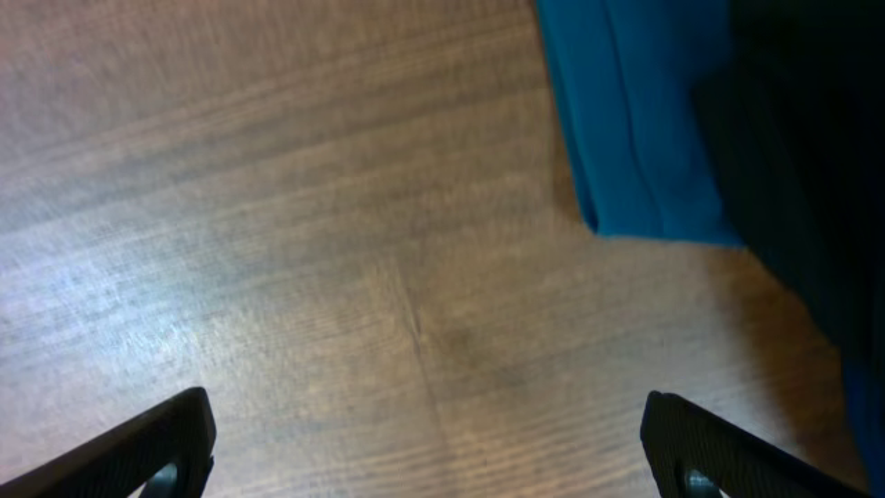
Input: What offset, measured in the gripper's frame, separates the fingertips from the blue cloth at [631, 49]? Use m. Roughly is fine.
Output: Right 0.06 m, up 0.07 m and forward 0.09 m.
